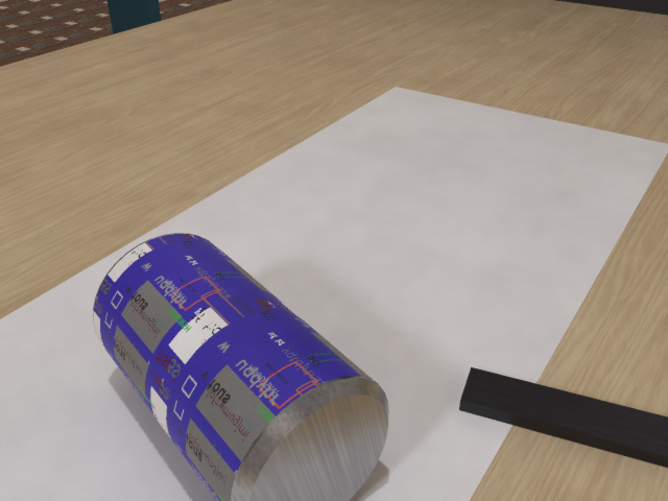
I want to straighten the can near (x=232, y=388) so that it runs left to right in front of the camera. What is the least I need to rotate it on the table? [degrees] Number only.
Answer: 52
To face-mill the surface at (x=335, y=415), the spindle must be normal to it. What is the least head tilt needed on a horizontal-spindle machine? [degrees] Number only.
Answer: 0
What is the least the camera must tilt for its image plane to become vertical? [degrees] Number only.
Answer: 33
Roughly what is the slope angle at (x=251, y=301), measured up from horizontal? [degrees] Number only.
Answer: 18
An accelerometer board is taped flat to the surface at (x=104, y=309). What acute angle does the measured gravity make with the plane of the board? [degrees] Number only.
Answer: 27
